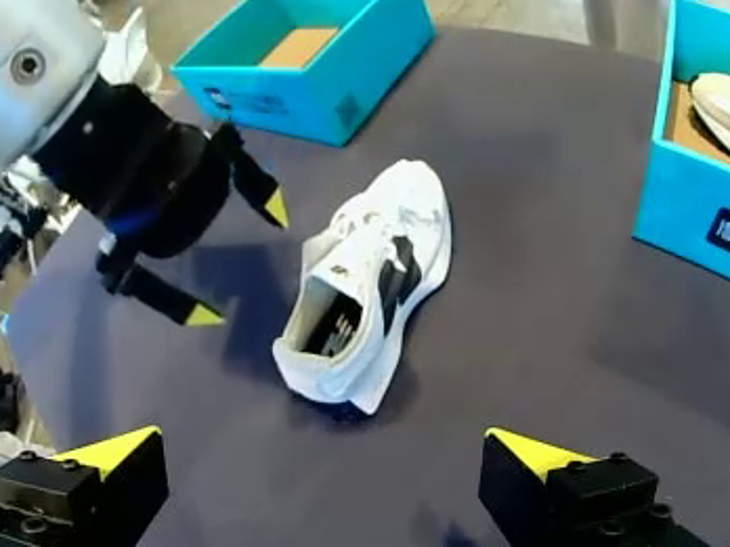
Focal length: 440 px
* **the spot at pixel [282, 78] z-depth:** 54.1cm.
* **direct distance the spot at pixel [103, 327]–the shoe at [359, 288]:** 48.8cm.
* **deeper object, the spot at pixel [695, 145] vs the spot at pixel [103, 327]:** The spot at pixel [103, 327].
